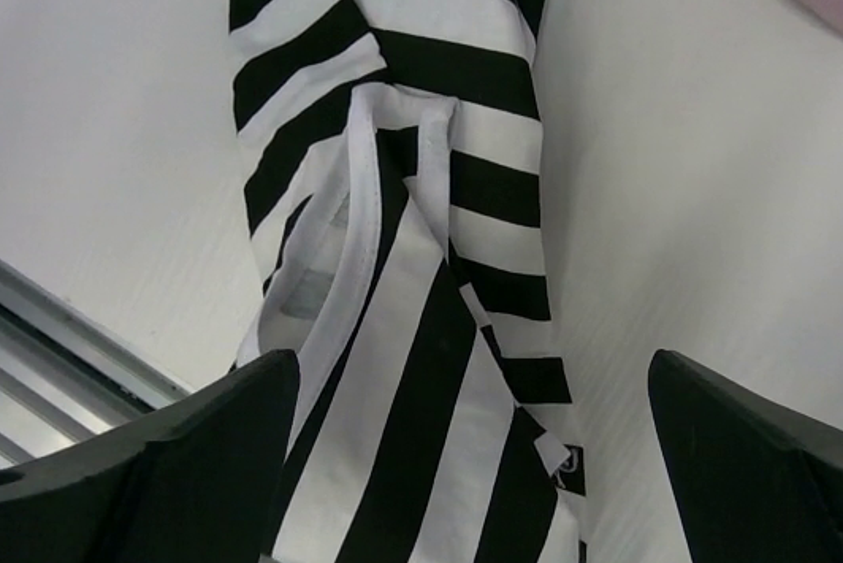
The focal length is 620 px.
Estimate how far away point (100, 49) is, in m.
0.298
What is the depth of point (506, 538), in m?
0.190
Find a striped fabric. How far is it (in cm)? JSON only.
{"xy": [385, 18], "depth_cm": 25.4}
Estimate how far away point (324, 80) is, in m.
0.256
